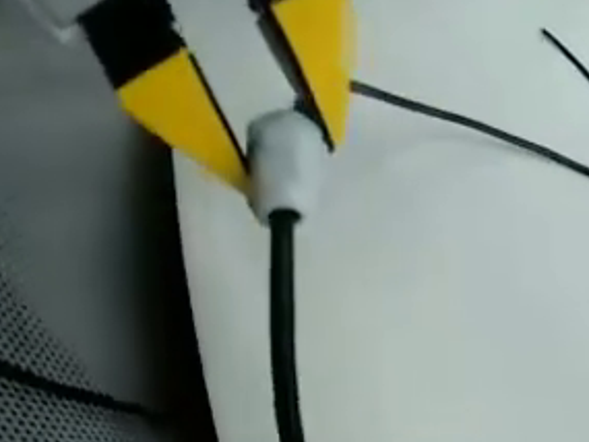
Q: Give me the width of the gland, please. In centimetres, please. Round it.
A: 2 cm.
